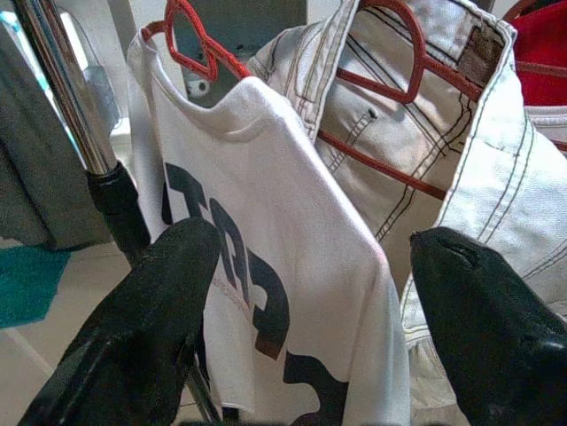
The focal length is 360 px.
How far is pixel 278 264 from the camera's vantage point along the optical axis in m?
0.204

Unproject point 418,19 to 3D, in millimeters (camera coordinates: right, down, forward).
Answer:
(83, -122, 227)

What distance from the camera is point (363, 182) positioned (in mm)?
298

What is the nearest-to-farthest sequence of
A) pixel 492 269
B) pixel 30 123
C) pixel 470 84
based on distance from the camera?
pixel 492 269, pixel 470 84, pixel 30 123

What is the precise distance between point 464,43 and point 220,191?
0.181 meters

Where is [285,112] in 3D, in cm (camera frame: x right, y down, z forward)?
(-0.1, -4.2, 15.3)

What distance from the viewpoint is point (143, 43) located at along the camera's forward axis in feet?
0.948

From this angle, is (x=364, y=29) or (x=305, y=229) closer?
(x=305, y=229)

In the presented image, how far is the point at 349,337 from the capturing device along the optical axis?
0.142 metres

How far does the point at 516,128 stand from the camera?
7.52 inches

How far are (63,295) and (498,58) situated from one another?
3.836ft

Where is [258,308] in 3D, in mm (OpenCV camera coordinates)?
(-22, 71, 263)

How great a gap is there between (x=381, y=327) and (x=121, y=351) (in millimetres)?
88

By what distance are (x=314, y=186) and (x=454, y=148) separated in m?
0.146

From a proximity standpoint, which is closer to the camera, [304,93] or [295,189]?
[295,189]

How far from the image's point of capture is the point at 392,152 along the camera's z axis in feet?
0.891

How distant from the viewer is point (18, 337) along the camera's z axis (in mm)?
926

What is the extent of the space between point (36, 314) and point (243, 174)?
1.066 meters

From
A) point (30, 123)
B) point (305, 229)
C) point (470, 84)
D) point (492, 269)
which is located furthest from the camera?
point (30, 123)

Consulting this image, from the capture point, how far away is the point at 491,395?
2.64 inches

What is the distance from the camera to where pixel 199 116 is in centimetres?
22.7

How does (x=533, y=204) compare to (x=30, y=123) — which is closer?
(x=533, y=204)

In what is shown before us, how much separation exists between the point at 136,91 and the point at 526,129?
0.310m
